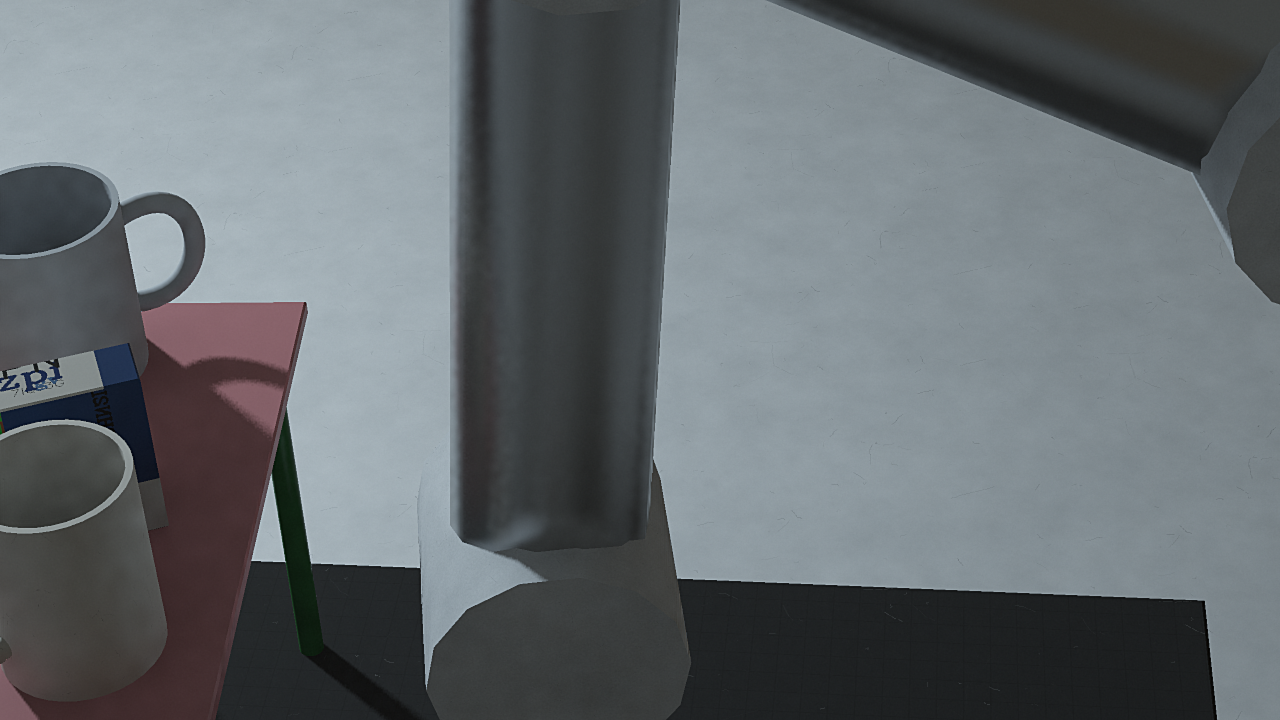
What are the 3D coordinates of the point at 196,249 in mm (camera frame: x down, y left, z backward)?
(-51, 203, -1176)

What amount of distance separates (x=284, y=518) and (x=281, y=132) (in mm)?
1747

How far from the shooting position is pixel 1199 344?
2571 millimetres

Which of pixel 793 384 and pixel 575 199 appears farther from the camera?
pixel 793 384

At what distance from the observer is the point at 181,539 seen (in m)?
1.081

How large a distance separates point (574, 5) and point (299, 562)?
1.674ft

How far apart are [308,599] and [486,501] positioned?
12.62 inches

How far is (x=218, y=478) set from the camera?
3.649 ft

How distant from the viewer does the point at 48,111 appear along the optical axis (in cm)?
300.3

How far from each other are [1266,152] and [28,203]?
1.907 ft

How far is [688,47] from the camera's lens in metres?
3.064

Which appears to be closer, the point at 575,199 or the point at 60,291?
the point at 575,199

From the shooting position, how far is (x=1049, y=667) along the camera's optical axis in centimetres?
128.1

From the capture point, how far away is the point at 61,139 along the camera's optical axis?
295.3 centimetres

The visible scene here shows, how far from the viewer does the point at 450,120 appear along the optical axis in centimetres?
91.5

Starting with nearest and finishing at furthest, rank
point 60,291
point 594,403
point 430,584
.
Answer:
1. point 594,403
2. point 430,584
3. point 60,291

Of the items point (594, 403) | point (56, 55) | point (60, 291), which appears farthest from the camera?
point (56, 55)

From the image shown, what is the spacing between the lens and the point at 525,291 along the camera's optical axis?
36.23 inches

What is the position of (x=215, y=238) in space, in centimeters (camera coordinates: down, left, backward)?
(-13.2, 46.0, -278.3)

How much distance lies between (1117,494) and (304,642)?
1.256m

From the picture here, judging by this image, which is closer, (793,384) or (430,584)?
(430,584)

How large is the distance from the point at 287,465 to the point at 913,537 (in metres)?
1.209

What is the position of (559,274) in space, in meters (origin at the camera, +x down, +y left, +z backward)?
(-0.030, 0.029, -0.914)
